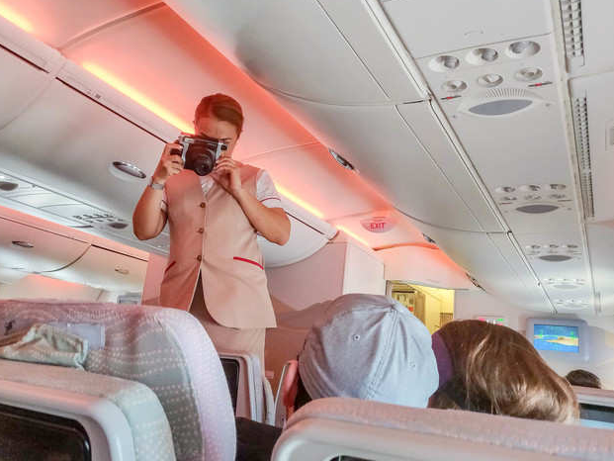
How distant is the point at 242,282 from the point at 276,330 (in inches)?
192

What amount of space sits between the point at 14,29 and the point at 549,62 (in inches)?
96.5

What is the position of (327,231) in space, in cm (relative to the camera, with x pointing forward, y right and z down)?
(624, 24, 2)

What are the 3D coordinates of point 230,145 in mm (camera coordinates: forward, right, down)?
(2159, -305, -338)

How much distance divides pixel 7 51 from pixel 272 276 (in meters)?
4.60

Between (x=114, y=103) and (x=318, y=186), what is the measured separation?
2.64m

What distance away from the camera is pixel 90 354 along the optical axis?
3.06 ft

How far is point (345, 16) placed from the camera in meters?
1.98

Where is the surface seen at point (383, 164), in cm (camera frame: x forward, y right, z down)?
(358, 50, -43)

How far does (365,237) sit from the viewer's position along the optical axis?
7.40 meters

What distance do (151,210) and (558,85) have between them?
1.84 m

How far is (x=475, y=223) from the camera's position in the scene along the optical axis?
4743 millimetres

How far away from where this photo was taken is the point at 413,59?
89.9 inches

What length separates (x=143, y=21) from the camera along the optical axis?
3.04 metres

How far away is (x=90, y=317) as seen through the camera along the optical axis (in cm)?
95

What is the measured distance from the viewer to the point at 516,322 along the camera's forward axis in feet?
30.8

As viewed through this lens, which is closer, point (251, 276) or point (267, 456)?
point (267, 456)

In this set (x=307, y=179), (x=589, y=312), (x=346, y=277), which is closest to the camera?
(x=307, y=179)

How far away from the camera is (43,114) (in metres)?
3.09

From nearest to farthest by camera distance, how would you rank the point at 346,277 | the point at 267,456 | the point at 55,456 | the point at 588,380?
1. the point at 55,456
2. the point at 267,456
3. the point at 588,380
4. the point at 346,277

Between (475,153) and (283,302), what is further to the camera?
(283,302)

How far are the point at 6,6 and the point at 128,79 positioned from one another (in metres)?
0.86

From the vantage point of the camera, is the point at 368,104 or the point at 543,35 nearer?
the point at 543,35
